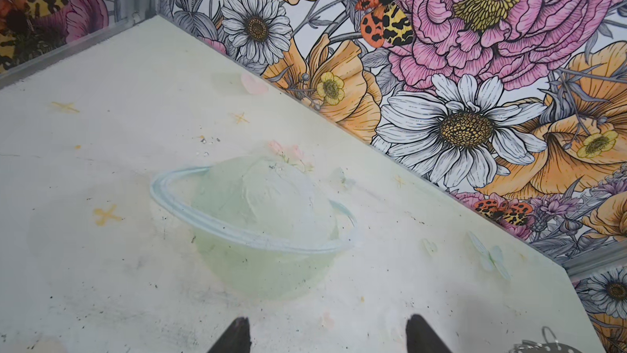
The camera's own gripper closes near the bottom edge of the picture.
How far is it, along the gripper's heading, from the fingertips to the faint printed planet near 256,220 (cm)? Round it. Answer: 22
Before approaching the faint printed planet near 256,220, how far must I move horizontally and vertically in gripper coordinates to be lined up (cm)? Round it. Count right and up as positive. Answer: -9, -10
